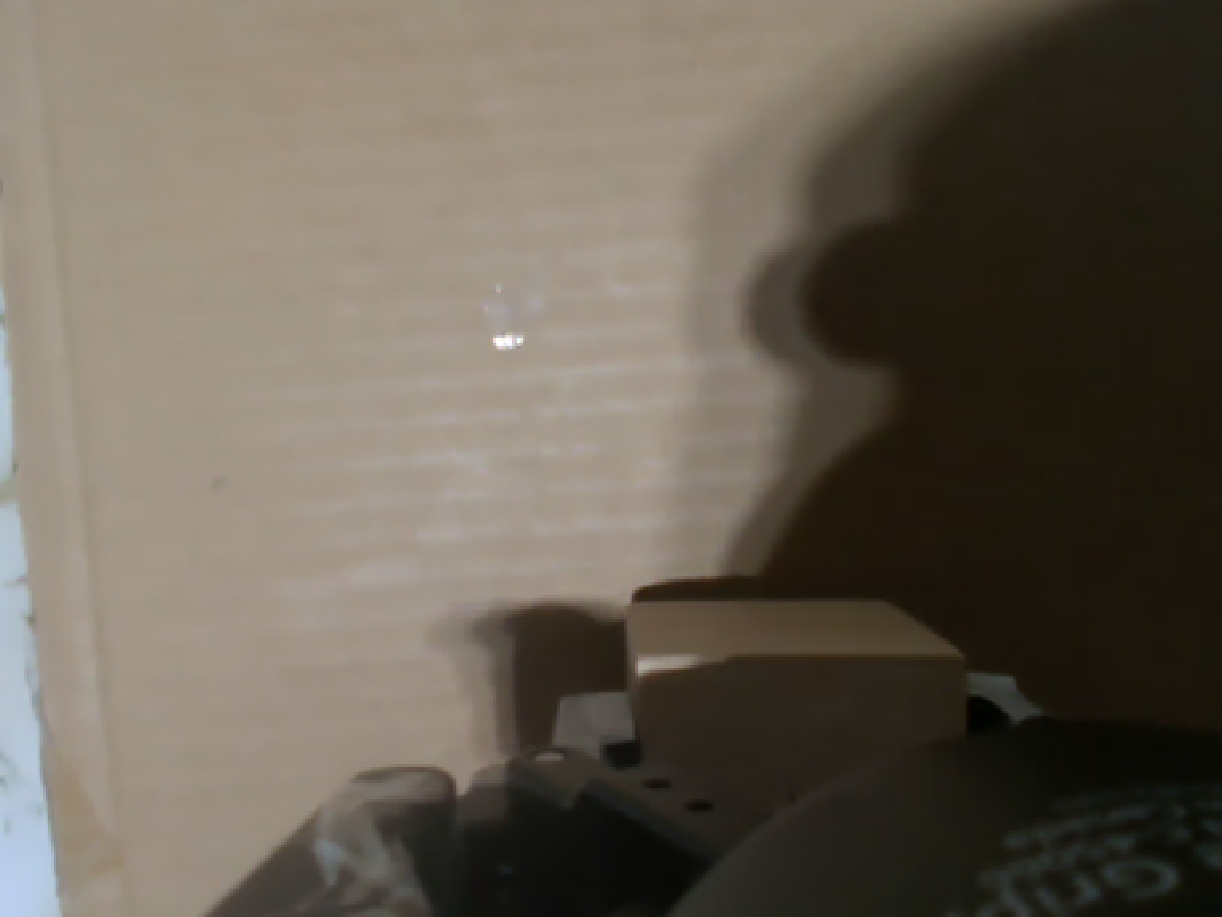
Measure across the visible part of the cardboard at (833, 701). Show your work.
True size: about 4.5 cm
Edge pixels: (635, 706), (967, 699)
Size in the image = sqrt((967 - 635)^2 + (706 - 699)^2) = 332 px
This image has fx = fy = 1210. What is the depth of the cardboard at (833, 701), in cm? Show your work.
Distance = focal length * true size / size in the image = 1210 * 4.5 / 332 = 16.4 cm
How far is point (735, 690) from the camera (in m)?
0.166
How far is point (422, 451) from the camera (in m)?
0.247
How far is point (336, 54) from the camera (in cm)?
24.3
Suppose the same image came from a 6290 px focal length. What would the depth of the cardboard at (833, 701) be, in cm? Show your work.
Distance = focal length * true size / size in the image = 6290 * 4.5 / 332 = 85.3 cm
